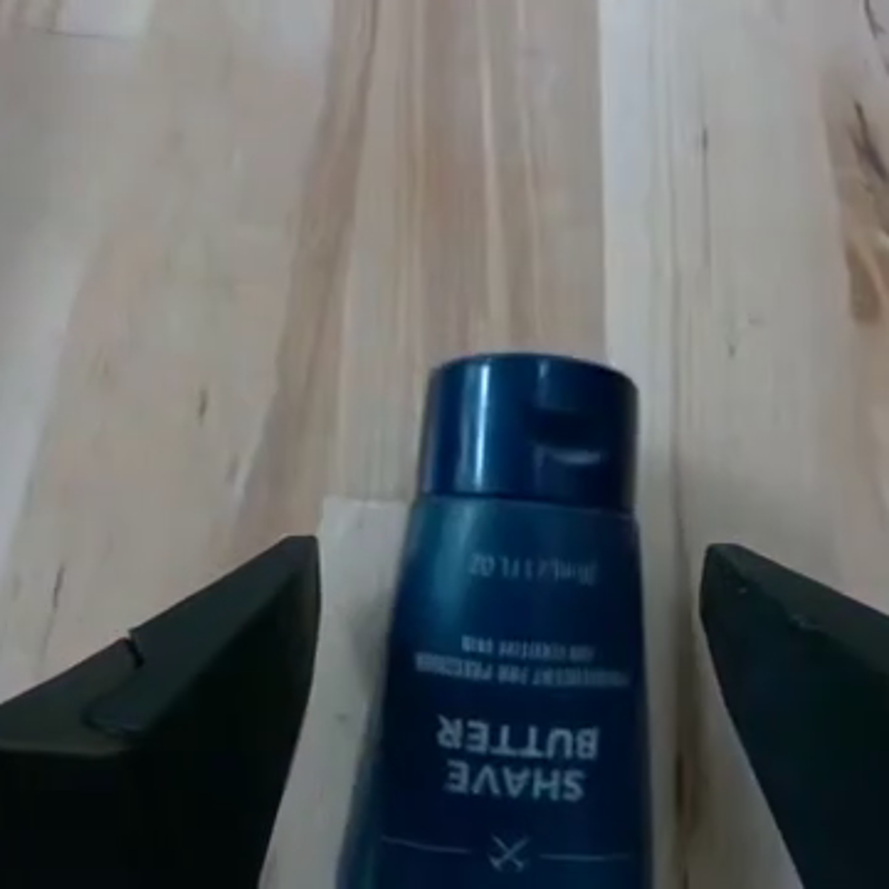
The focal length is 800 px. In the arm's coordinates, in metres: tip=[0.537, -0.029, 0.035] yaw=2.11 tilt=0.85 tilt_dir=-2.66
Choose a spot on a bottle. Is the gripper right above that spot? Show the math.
Bottle: pixel (502, 786)
Where the gripper would land: (514, 590)
Offset right in the image ≈ -0.004 m
Offset up in the image ≈ -0.027 m
Image right, in the arm's axes = (cos(yaw), sin(yaw)) = (cos(2.11), sin(2.11)) = (-0.513, 0.858)
Image up, in the arm's axes = (-sin(yaw), cos(yaw)) = (-0.858, -0.513)
Move = offset right × image right + offset up × image up = -0.004 × (-0.513, 0.858) + (-0.027) × (-0.858, -0.513) = (0.025, 0.010) m
Goal = tip + move = (0.537, -0.029) + (0.025, 0.010) = (0.562, -0.019) m
Length of the move = √(0.025² + 0.010²) = 0.027 m
Lined up (within 0.02 m)? 0.027 ≥ 0.02, so no
